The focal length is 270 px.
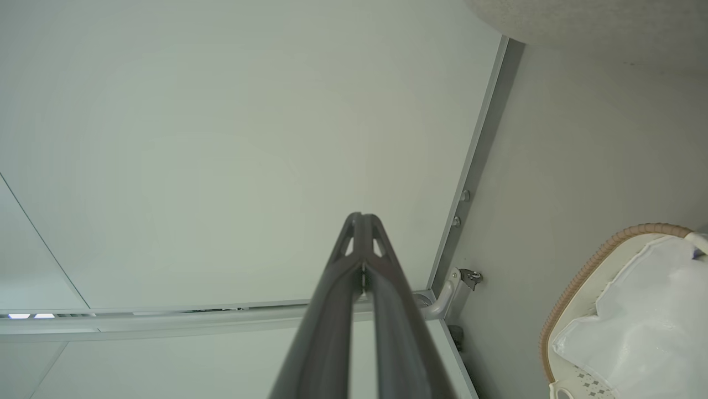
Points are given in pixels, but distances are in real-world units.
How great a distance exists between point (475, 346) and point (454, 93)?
2.336 feet

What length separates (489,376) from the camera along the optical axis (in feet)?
2.386

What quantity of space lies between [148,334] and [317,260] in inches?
20.22

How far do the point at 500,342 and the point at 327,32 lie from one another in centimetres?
82.5

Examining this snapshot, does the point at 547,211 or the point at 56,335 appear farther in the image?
the point at 56,335

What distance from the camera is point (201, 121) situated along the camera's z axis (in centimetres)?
55.3

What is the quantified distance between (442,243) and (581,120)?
1.638 ft

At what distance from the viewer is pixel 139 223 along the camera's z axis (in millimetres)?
638

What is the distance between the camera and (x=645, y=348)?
1.028 feet

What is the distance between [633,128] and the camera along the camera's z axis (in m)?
0.390

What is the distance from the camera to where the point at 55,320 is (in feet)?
2.287

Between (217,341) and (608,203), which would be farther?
(217,341)

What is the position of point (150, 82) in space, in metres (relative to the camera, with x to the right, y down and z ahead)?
(-0.383, -0.216, 0.498)

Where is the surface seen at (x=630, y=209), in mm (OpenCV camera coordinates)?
(422, 18, 400)

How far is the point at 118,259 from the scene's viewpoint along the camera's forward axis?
67.9cm

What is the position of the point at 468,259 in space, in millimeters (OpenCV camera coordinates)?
(352, 189, 833)

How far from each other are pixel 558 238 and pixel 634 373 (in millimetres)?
255

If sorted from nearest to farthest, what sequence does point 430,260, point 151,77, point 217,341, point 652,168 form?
point 652,168, point 151,77, point 217,341, point 430,260

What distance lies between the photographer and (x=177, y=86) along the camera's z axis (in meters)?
0.511

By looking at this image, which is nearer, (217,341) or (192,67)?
(192,67)

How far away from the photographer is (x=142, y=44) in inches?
18.28

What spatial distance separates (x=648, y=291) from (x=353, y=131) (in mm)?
542

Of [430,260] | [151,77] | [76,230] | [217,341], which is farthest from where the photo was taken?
[430,260]
